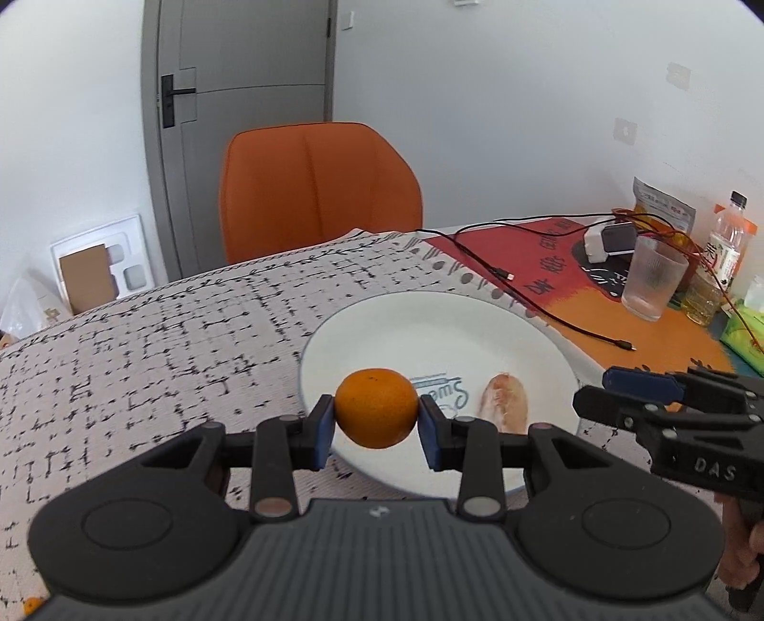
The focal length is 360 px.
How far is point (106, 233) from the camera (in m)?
1.17
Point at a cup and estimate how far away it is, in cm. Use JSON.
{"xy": [659, 266], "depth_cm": 35.4}
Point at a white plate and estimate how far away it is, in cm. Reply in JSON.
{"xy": [447, 341], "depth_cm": 31.1}
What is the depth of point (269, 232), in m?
0.64
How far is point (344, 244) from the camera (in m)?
0.50
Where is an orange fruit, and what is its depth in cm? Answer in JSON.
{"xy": [375, 401], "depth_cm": 13.3}
